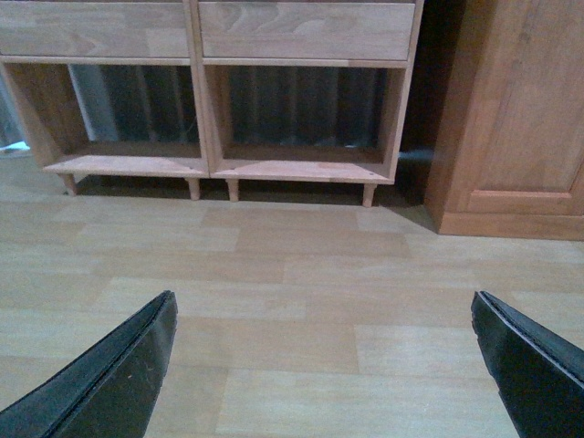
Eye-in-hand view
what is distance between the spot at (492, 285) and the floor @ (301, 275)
about 0.478 m

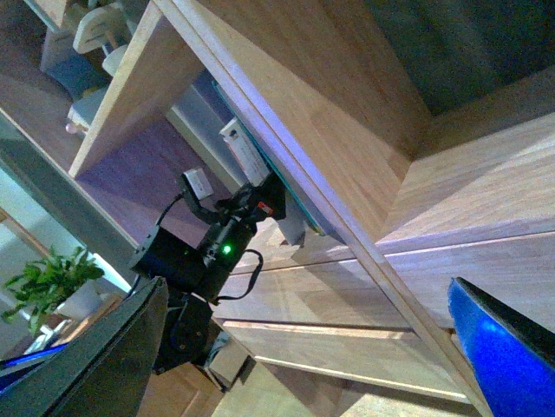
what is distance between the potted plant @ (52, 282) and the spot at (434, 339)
about 1.602 m

